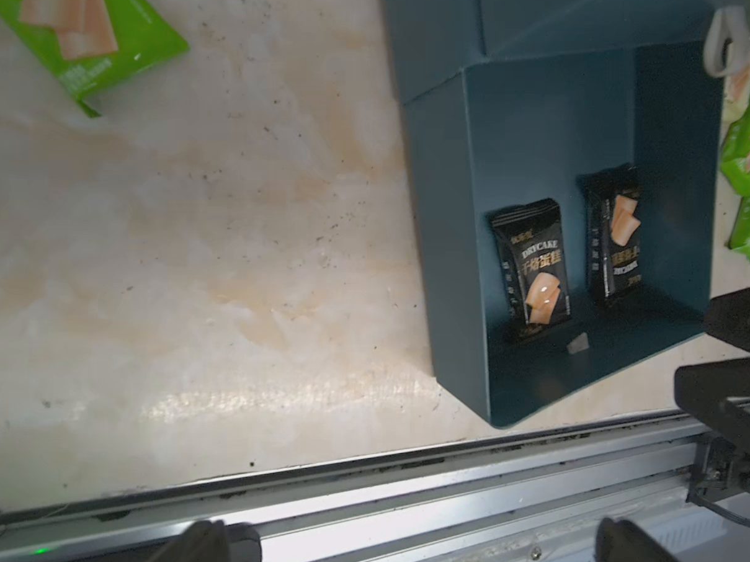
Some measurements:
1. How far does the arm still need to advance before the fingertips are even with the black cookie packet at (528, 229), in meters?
~0.186 meters
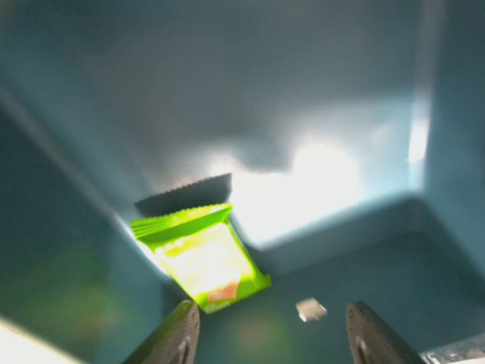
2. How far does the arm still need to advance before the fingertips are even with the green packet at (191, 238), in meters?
~0.046 meters
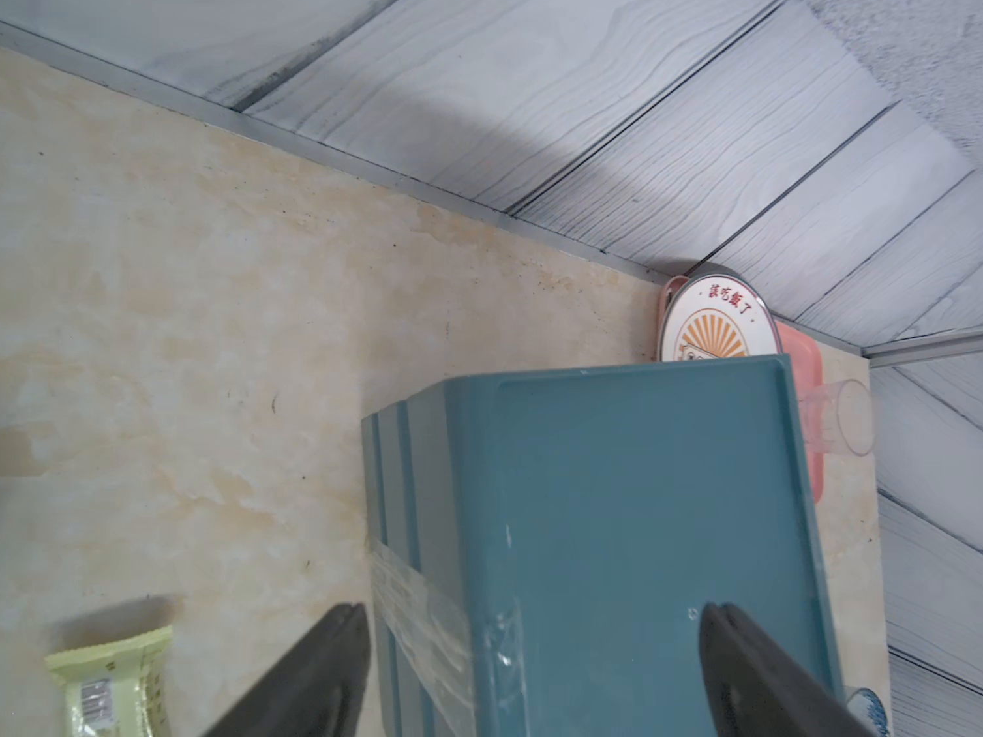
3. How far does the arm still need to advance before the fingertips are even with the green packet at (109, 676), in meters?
~0.081 meters
